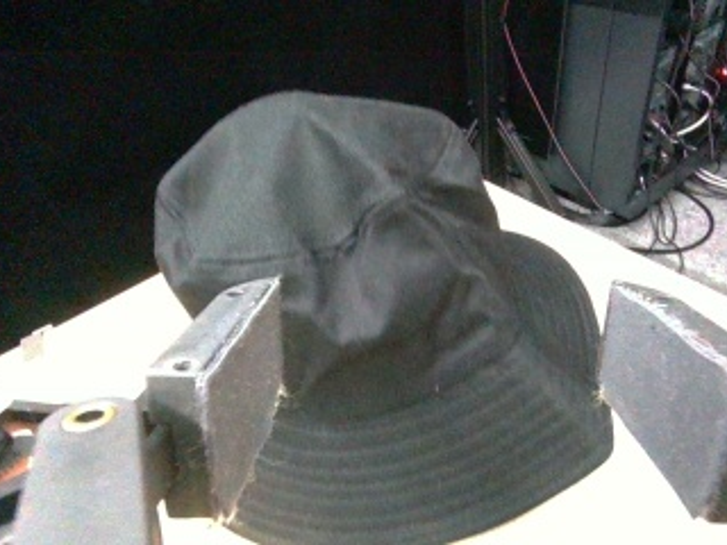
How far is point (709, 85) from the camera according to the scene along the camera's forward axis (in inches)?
55.18

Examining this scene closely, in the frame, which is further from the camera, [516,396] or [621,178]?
[621,178]

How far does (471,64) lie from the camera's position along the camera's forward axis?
1.370 m

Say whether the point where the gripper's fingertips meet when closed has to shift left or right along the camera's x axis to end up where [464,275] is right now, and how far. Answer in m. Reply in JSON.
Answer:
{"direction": "right", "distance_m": 0.026}

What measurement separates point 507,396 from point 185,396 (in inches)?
6.88

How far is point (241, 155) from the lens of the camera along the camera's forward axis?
8.44 inches

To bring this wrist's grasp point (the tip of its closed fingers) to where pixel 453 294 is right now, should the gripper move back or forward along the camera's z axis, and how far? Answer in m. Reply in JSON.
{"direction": "forward", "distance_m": 0.089}

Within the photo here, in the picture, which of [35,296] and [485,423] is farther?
[35,296]

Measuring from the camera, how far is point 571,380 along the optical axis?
225 millimetres

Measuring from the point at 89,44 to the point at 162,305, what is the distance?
2.248 ft

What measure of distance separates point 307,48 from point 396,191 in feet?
3.647

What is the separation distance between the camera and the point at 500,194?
580mm

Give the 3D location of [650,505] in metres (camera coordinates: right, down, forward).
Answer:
(0.179, 0.145, 0.296)

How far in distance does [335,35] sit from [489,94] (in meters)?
0.479

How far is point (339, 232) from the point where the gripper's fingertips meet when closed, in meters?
0.093

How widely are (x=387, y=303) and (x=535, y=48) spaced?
1358 mm

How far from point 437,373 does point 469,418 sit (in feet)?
0.088

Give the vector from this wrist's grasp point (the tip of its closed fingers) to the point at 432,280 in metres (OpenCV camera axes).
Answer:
(0.012, -0.003, 0.084)

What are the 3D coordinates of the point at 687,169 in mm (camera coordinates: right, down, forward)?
(987, -316, 1441)

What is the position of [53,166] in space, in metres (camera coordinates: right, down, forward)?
(-0.621, -0.212, 1.023)

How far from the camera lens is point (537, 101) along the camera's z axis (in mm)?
1395

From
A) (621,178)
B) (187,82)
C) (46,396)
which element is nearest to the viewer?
(46,396)

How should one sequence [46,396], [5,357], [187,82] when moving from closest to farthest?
[46,396] → [5,357] → [187,82]

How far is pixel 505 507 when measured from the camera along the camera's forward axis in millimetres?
218

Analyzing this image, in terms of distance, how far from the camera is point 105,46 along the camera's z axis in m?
0.967

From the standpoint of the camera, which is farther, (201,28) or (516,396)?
(201,28)

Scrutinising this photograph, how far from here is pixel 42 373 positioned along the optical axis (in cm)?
50.2
